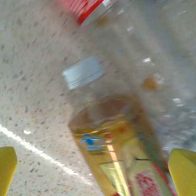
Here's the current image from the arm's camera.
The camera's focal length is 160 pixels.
From the viewpoint of this photo, the amber bottle @ (116, 149) is 112 mm away.
From where the picture was taken, pixel (105, 66) is about 165 mm away.
Along the camera's viewing axis, pixel (47, 41) is 147 mm out.
distance from the amber bottle @ (116, 149) to pixel (38, 87) is roughly 93 mm
The depth at pixel (57, 93) is 157 mm.
Seen from the camera, pixel (113, 53) lies at a depth of 165 mm.
The real-world distance between pixel (123, 128) and pixel (105, 66) is approximately 77 mm.
Going straight from pixel (47, 41) to pixel (113, 53) covers 66 mm.
